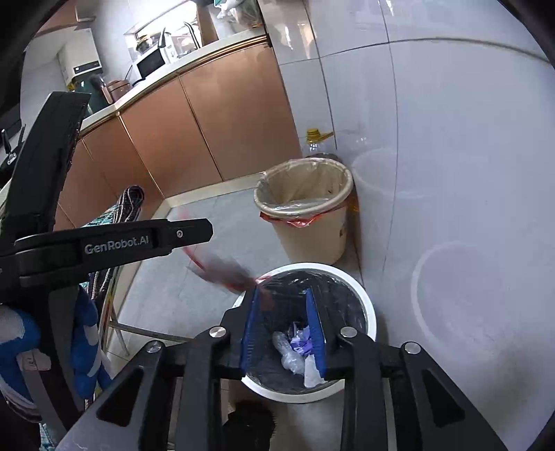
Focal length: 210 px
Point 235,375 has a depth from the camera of 63mm.
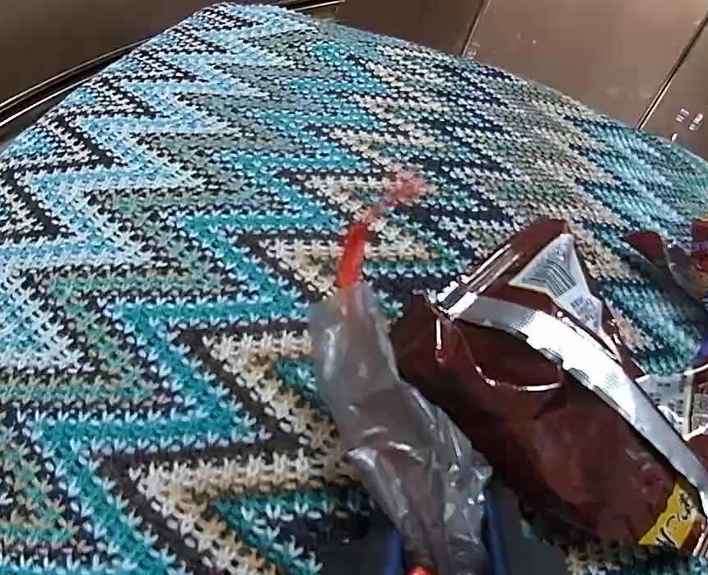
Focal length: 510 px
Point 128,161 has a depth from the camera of 193mm.
